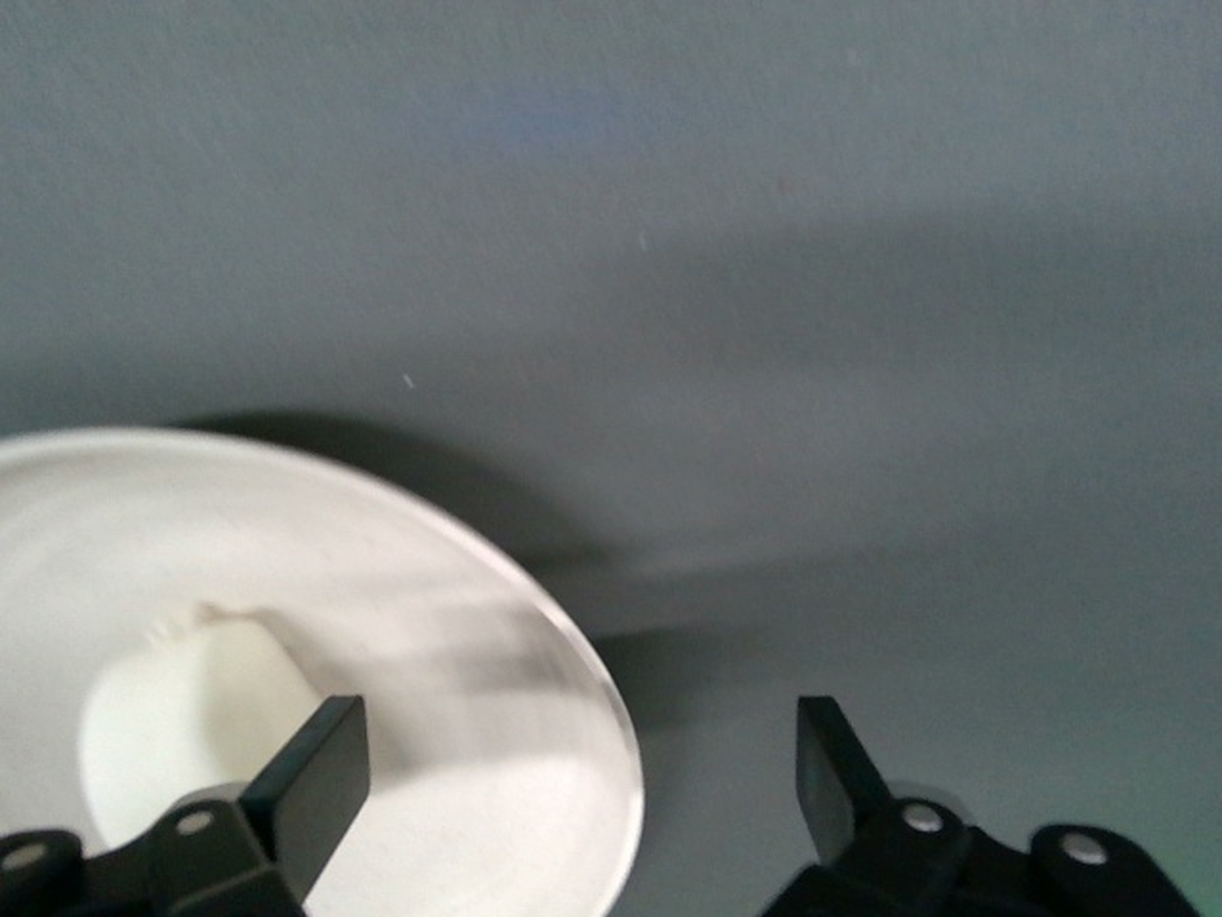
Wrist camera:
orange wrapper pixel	No orange wrapper in view.
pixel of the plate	(442, 633)
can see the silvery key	No.
